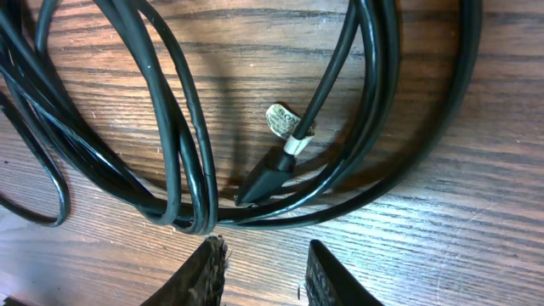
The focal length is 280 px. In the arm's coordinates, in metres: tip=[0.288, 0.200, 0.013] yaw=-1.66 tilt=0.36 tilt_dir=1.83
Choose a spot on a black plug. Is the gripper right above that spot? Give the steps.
Black plug: at (269, 177)
Going straight down, the gripper lands at: (282, 221)
Offset right in the picture ~ -0.005 m
Offset up in the picture ~ 0.022 m
Picture right, in the arm's axes = (cos(yaw), sin(yaw)) = (cos(-1.66), sin(-1.66)) = (-0.089, -0.996)
Picture up, in the arm's axes = (-sin(yaw), cos(yaw)) = (0.996, -0.089)
Move = offset right * picture right + offset up * picture up = -0.005 * (-0.089, -0.996) + 0.022 * (0.996, -0.089) = (0.022, 0.003) m
Target = tip + move = (0.288, 0.200) + (0.022, 0.003) = (0.310, 0.203) m
Length of the move = sqrt(0.022**2 + 0.003**2) = 0.022 m
Lined up (within 0.02 m)? 0.022 >= 0.02, so no
